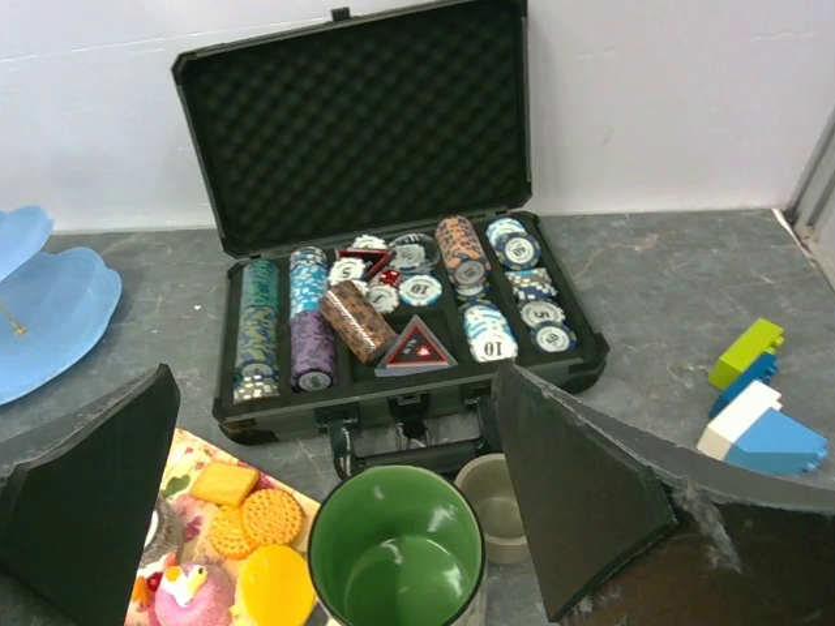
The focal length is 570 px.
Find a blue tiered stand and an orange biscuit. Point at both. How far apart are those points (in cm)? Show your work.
Blue tiered stand: at (15, 303), depth ~ 70.3 cm
Orange biscuit: at (272, 511), depth ~ 43.4 cm
Difference across the image ~ 39.2 cm
Depth difference = 70.3 - 43.4 = 26.9 cm
Total distance = sqrt(difference across the image**2 + depth difference**2) = sqrt(39.2**2 + 26.9**2) = 47.5 cm
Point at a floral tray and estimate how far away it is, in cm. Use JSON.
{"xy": [191, 450], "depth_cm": 51.0}
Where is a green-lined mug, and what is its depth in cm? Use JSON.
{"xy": [394, 537], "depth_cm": 41.4}
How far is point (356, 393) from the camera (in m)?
0.464
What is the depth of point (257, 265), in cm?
58.0
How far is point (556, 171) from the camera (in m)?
0.646
